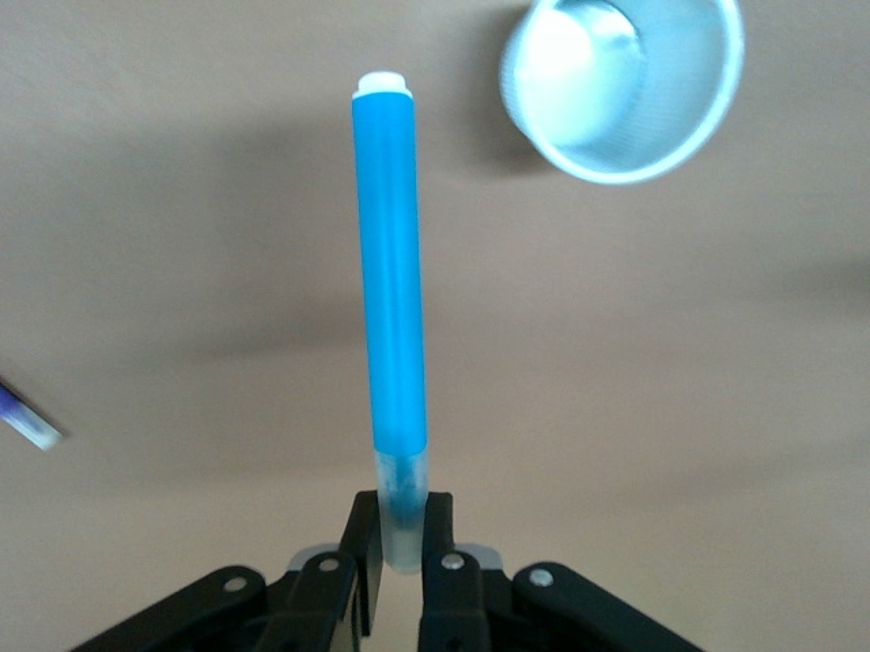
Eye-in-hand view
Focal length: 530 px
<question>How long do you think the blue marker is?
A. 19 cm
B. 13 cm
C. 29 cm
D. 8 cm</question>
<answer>B.</answer>
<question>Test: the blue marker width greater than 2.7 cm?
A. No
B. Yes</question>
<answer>A.</answer>
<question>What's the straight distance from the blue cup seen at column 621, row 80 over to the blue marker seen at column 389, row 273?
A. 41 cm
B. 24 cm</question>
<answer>B.</answer>
